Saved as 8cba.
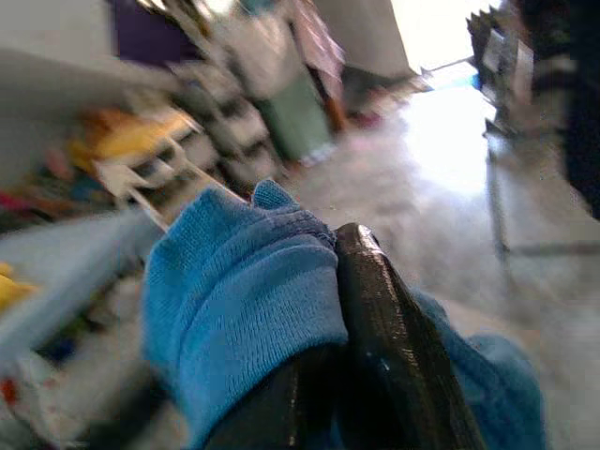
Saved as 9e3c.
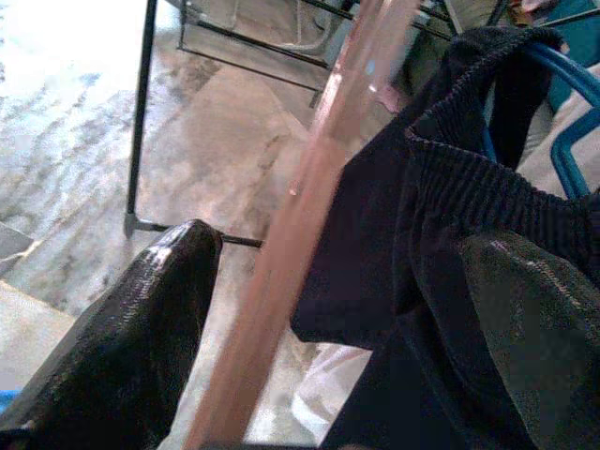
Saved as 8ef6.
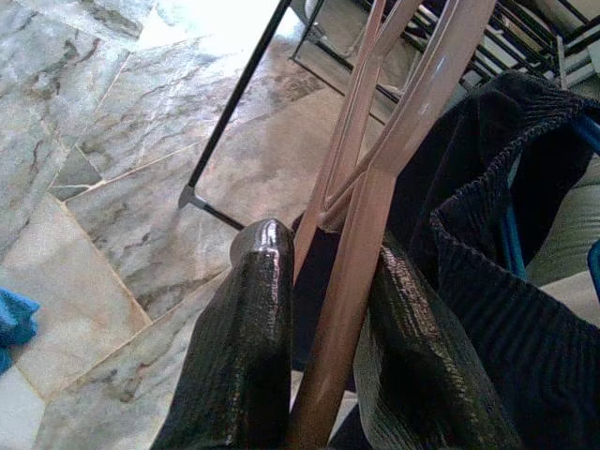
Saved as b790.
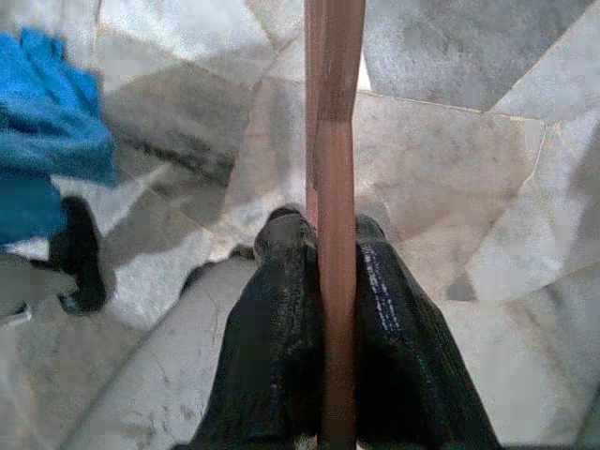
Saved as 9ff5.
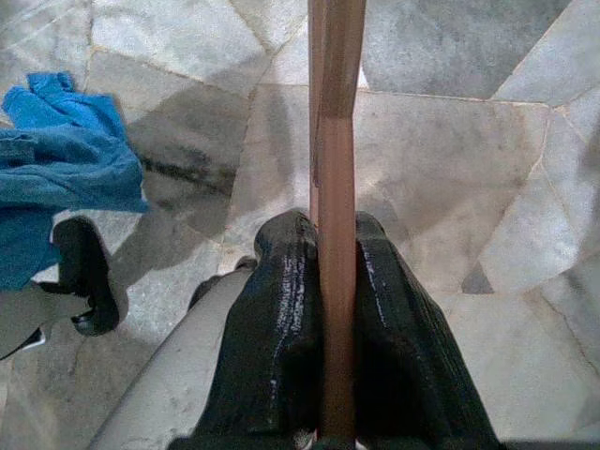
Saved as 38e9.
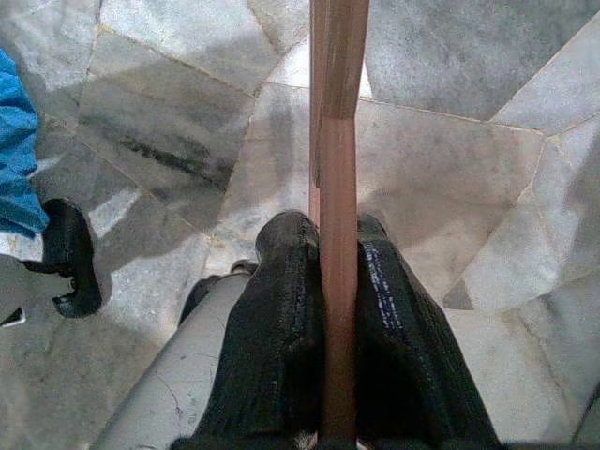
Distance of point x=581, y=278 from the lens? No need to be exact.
674 mm
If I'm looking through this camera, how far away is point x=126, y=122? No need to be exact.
613 mm
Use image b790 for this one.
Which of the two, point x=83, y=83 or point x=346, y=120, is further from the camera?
point x=83, y=83
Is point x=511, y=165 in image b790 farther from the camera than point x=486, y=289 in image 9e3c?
yep
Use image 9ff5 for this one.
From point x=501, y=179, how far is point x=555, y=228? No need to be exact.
130 mm
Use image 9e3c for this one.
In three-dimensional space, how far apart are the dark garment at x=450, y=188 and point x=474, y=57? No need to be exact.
67 mm
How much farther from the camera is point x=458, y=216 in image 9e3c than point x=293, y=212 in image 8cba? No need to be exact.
42 mm
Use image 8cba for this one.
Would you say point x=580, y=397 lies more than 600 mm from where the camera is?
yep
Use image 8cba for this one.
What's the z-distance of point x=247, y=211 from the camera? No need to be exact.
82 mm
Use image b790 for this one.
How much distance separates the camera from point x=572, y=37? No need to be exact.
627 mm
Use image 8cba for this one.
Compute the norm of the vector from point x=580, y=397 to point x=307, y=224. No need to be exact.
1005 mm
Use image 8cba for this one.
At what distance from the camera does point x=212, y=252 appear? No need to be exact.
76 mm
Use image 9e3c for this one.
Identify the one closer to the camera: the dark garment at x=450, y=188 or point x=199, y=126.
the dark garment at x=450, y=188
